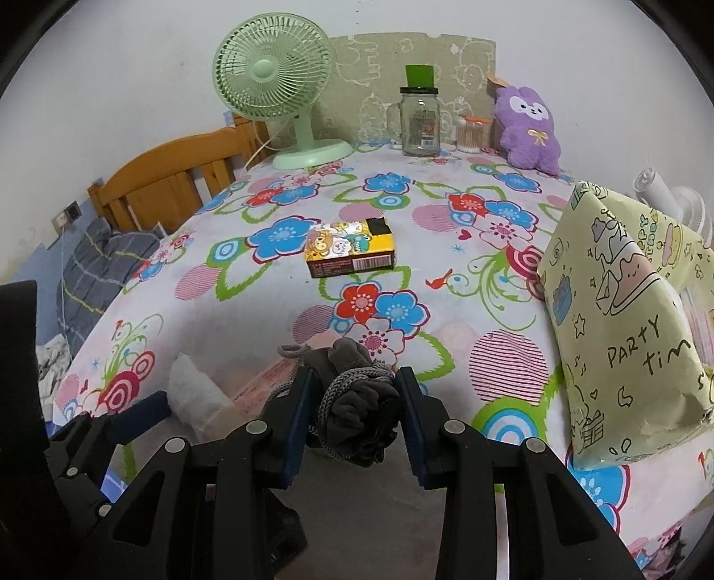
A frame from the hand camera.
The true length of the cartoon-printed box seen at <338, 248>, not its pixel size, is 7 centimetres.
